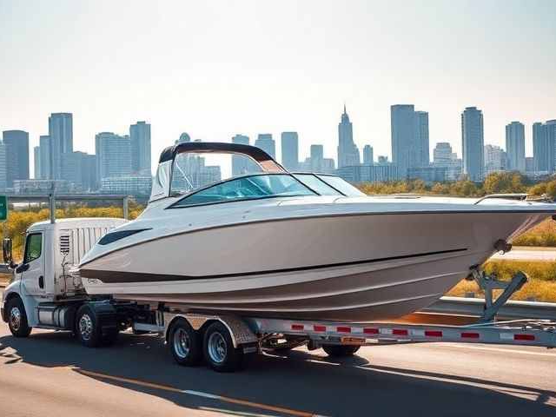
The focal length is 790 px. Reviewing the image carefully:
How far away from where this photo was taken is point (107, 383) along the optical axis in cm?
1104

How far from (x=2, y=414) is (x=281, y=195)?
4680 mm

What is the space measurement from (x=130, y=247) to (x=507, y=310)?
21.0 ft

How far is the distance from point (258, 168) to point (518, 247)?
34.4 m

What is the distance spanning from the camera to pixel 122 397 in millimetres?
10079

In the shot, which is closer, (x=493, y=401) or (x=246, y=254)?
(x=493, y=401)

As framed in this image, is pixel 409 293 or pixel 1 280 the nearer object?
pixel 409 293

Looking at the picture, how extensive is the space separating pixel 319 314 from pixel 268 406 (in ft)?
6.95

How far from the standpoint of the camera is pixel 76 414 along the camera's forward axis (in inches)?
359

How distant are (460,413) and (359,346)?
3.57 m

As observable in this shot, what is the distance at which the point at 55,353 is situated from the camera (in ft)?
45.8

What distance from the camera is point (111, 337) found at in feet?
47.2

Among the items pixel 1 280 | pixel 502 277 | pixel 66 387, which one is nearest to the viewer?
pixel 66 387

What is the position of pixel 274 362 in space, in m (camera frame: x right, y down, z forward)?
(-0.06, 2.42, 12.35)

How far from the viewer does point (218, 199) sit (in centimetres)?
1195

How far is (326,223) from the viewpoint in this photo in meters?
10.2

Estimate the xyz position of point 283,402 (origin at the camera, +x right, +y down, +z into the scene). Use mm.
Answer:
(68, 2320, 9391)

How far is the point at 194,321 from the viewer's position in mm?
12006

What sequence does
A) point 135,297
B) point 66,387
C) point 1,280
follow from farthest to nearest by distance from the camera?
point 1,280 > point 135,297 > point 66,387

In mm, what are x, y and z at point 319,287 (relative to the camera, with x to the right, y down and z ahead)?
(554, 1055, 10540)

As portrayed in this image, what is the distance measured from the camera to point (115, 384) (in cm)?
1097

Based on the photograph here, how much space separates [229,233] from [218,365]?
6.61ft
